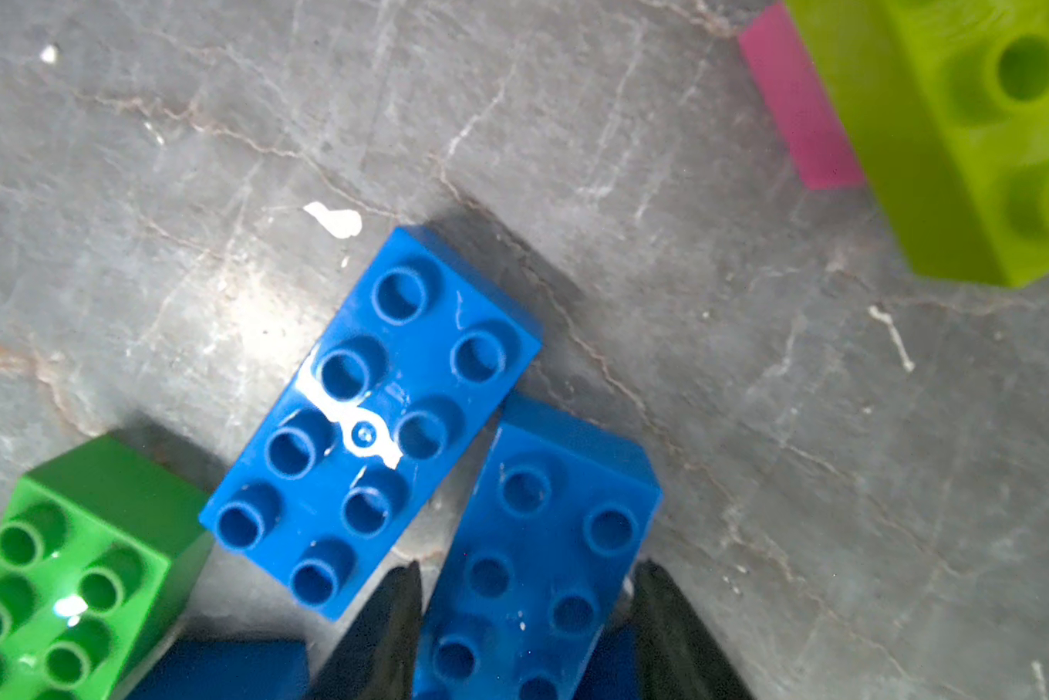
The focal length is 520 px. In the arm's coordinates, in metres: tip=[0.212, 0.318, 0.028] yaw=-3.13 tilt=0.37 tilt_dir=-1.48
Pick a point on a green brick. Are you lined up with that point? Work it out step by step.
Green brick: at (42, 596)
Spot straight below the gripper: (534, 592)
Error right in the picture ~ -0.093 m
Error up in the picture ~ -0.004 m
Picture right, in the arm's axes = (cos(yaw), sin(yaw)) = (cos(-3.13), sin(-3.13)) = (-1.000, -0.012)
Picture up, in the arm's axes = (-sin(yaw), cos(yaw)) = (0.012, -1.000)
Move = error right * picture right + error up * picture up = -0.093 * (-1.000, -0.012) + (-0.004) * (0.012, -1.000) = (0.093, 0.005) m
Target = tip + move = (0.212, 0.318) + (0.093, 0.005) = (0.305, 0.323) m
Length of the move = sqrt(0.093**2 + 0.005**2) = 0.093 m
Lined up (within 0.02 m)? 0.093 >= 0.02, so no
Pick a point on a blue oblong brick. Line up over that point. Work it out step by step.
Blue oblong brick: at (549, 475)
Spot straight below the gripper: (534, 592)
Error right in the picture ~ 0.002 m
Error up in the picture ~ 0.022 m
Picture right, in the arm's axes = (cos(yaw), sin(yaw)) = (cos(-3.13), sin(-3.13)) = (-1.000, -0.012)
Picture up, in the arm's axes = (-sin(yaw), cos(yaw)) = (0.012, -1.000)
Move = error right * picture right + error up * picture up = 0.002 * (-1.000, -0.012) + 0.022 * (0.012, -1.000) = (-0.002, -0.022) m
Target = tip + move = (0.212, 0.318) + (-0.002, -0.022) = (0.210, 0.296) m
Length of the move = sqrt((-0.002)**2 + (-0.022)**2) = 0.022 m
Lined up to begin with (within 0.02 m)? 0.022 >= 0.02, so no
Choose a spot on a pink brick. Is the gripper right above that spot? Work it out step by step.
Pink brick: at (801, 99)
Spot straight below the gripper: (534, 592)
Error right in the picture ~ 0.046 m
Error up in the picture ~ 0.083 m
Picture right, in the arm's axes = (cos(yaw), sin(yaw)) = (cos(-3.13), sin(-3.13)) = (-1.000, -0.012)
Picture up, in the arm's axes = (-sin(yaw), cos(yaw)) = (0.012, -1.000)
Move = error right * picture right + error up * picture up = 0.046 * (-1.000, -0.012) + 0.083 * (0.012, -1.000) = (-0.045, -0.084) m
Target = tip + move = (0.212, 0.318) + (-0.045, -0.084) = (0.167, 0.234) m
Length of the move = sqrt((-0.045)**2 + (-0.084)**2) = 0.095 m
Lined up (within 0.02 m)? 0.095 >= 0.02, so no
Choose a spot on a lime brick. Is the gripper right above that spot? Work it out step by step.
Lime brick: at (1004, 58)
Spot straight below the gripper: (534, 592)
Error right in the picture ~ 0.058 m
Error up in the picture ~ 0.080 m
Picture right, in the arm's axes = (cos(yaw), sin(yaw)) = (cos(-3.13), sin(-3.13)) = (-1.000, -0.012)
Picture up, in the arm's axes = (-sin(yaw), cos(yaw)) = (0.012, -1.000)
Move = error right * picture right + error up * picture up = 0.058 * (-1.000, -0.012) + 0.080 * (0.012, -1.000) = (-0.057, -0.081) m
Target = tip + move = (0.212, 0.318) + (-0.057, -0.081) = (0.155, 0.237) m
Length of the move = sqrt((-0.057)**2 + (-0.081)**2) = 0.099 m
Lined up (within 0.02 m)? 0.099 >= 0.02, so no
